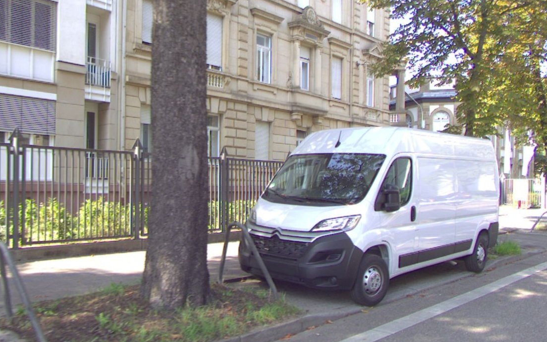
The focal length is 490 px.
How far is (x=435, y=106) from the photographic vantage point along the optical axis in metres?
40.3

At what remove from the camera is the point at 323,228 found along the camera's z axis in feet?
21.6

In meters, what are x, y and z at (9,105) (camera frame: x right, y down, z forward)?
(-7.57, -1.82, 13.34)

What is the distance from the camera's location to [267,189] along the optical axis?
7896 millimetres

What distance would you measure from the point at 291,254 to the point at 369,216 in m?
1.12

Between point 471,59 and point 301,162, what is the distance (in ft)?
21.5

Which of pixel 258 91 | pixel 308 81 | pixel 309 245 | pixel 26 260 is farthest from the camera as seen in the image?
pixel 308 81

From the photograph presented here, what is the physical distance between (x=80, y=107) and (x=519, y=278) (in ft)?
40.8

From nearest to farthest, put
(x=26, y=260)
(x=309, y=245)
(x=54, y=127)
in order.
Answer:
(x=309, y=245)
(x=26, y=260)
(x=54, y=127)

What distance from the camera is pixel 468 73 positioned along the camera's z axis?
12.3 metres

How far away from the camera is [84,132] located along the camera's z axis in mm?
15995

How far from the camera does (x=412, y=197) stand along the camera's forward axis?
7468 millimetres

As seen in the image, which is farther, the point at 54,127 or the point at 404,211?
the point at 54,127

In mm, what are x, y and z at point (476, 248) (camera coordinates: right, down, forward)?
(3662, 1371, 9680)

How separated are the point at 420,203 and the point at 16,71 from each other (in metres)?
11.8

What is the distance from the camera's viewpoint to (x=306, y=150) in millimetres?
8171

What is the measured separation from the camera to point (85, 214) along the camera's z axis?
9469 mm

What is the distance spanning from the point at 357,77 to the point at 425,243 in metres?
20.8

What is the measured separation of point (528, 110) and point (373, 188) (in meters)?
19.3

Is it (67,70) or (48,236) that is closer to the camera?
(48,236)

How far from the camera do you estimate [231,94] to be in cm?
1999

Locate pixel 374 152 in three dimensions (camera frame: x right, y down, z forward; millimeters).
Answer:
(1404, -256, 7315)

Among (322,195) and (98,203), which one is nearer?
(322,195)
